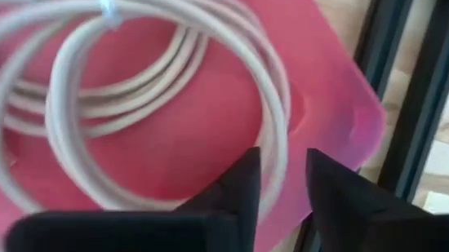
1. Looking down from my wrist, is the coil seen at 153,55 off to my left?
yep
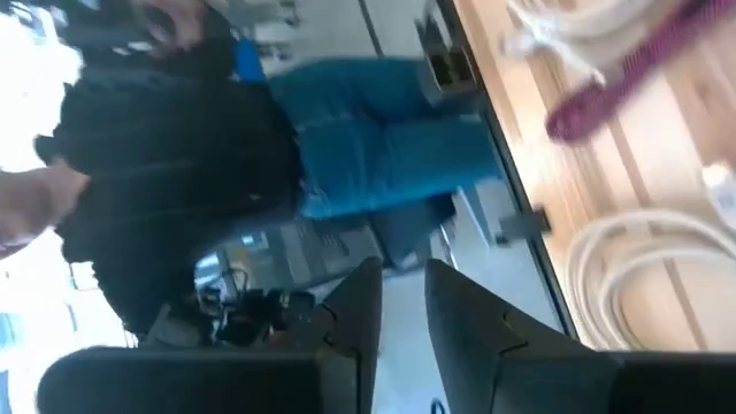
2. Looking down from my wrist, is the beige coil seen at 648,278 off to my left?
nope
